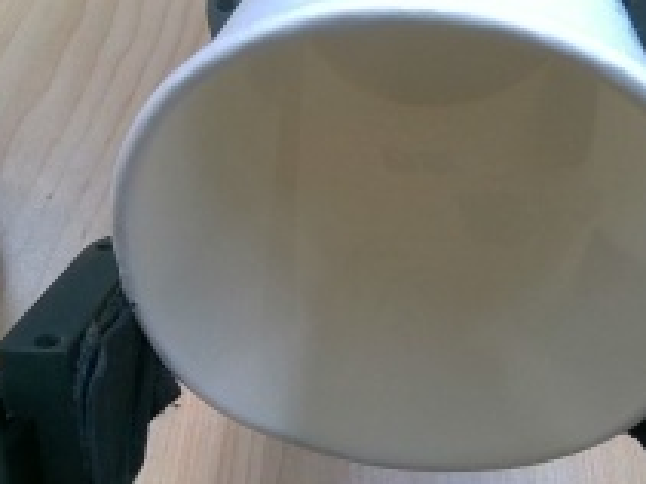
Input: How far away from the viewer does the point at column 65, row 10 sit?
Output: 26.2 cm
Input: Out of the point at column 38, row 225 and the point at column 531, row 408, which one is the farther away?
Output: The point at column 38, row 225
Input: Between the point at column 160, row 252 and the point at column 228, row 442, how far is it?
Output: 11.9 cm
